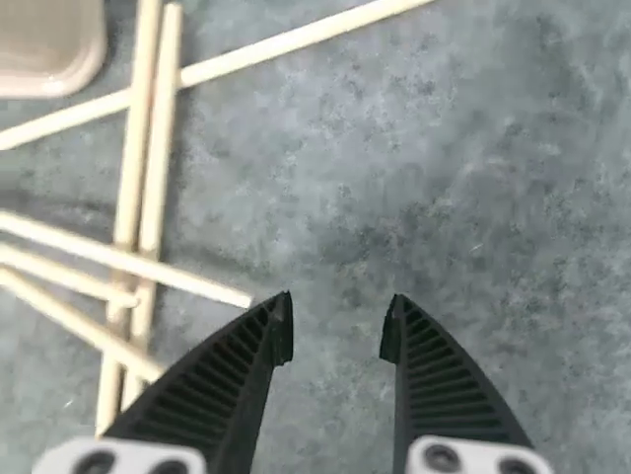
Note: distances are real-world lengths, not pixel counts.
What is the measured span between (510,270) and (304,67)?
97mm

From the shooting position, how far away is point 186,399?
88 mm

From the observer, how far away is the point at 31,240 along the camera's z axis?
15.1 centimetres

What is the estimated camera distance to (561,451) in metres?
0.15

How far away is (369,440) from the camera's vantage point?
0.15m

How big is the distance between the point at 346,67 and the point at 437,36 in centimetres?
3.1

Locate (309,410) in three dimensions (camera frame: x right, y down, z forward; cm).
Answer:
(-0.5, 5.9, 15.3)

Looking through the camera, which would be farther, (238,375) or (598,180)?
(598,180)

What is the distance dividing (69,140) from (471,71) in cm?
13.6

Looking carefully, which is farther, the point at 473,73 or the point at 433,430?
the point at 473,73

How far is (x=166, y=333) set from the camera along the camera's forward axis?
0.15m

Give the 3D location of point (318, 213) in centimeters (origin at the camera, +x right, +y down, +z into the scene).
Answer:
(-0.2, -0.8, 15.0)

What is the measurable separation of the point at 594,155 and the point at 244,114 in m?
0.12

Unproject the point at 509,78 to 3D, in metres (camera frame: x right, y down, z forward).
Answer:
(0.061, -0.052, 0.147)

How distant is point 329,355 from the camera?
0.15 m

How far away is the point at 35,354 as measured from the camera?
15.3cm

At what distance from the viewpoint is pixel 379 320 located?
0.495ft

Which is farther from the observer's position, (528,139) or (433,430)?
(528,139)

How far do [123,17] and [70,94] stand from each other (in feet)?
0.10

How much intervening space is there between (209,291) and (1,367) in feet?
0.26

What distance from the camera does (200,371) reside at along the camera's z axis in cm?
9.6
